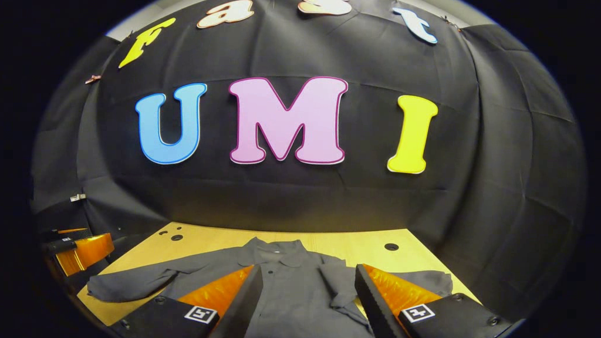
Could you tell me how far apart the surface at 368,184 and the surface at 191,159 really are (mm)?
619 millimeters

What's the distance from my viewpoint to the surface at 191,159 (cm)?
56.9 centimeters

